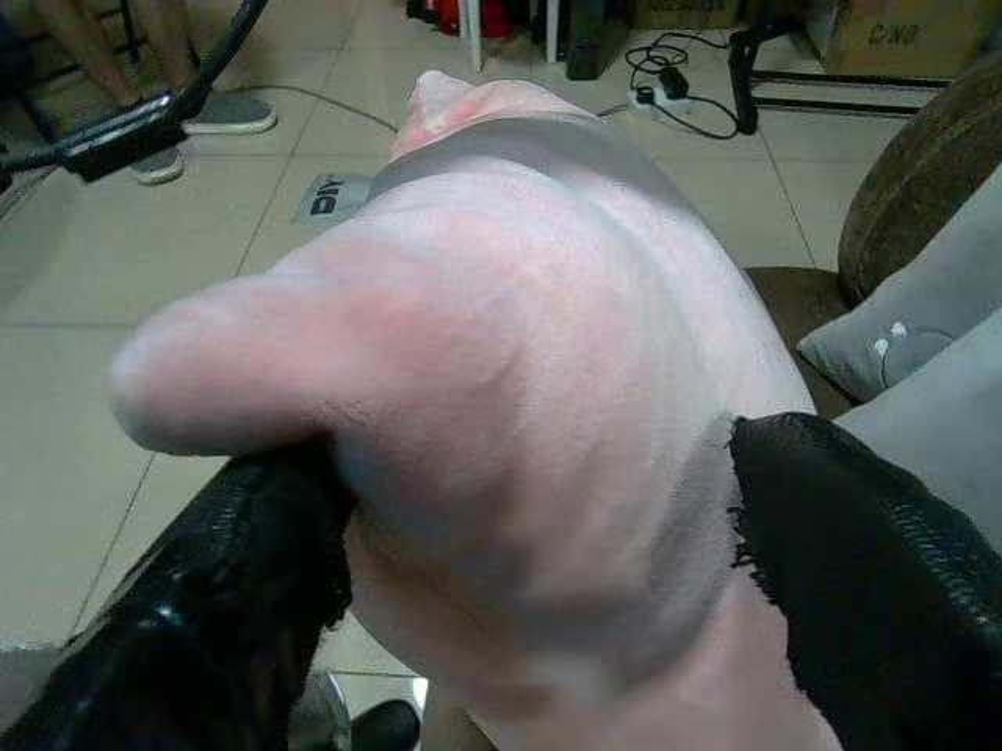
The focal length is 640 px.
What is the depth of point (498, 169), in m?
0.107
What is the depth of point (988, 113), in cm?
48.3
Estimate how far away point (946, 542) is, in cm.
6.4
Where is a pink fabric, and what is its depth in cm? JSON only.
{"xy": [523, 352], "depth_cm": 8.0}
